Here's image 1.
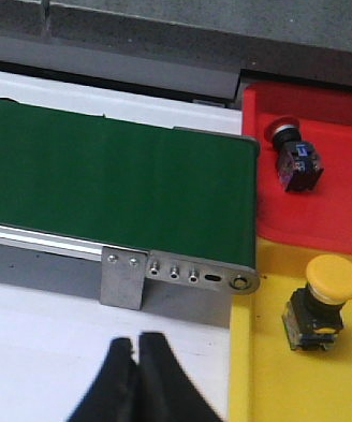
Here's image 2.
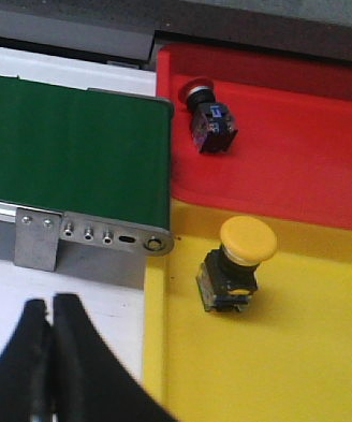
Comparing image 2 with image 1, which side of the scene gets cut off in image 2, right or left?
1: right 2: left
2
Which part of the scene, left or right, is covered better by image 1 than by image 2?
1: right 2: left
2
